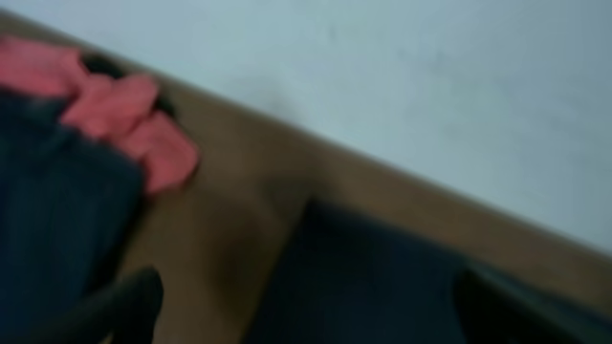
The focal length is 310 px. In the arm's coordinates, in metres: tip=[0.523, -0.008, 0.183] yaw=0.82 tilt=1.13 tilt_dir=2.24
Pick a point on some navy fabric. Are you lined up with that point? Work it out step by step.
Navy fabric: pixel (71, 182)
Going straight down, the gripper lands: below the image
Error right in the image ~ -0.137 m
Error up in the image ~ 0.097 m
Image right, in the arm's axes = (cos(yaw), sin(yaw)) = (cos(0.82), sin(0.82)) = (0.682, 0.731)
Image up, in the arm's axes = (-sin(yaw), cos(yaw)) = (-0.731, 0.682)
Move = error right * image right + error up * image up = -0.137 * (0.682, 0.731) + 0.097 * (-0.731, 0.682) = (-0.164, -0.034) m
New position = tip + move = (0.523, -0.008) + (-0.164, -0.034) = (0.359, -0.042) m
Length of the move = sqrt((-0.164)**2 + (-0.034)**2) = 0.167 m
Lined up (within 0.02 m)? 0.167 >= 0.02, so no
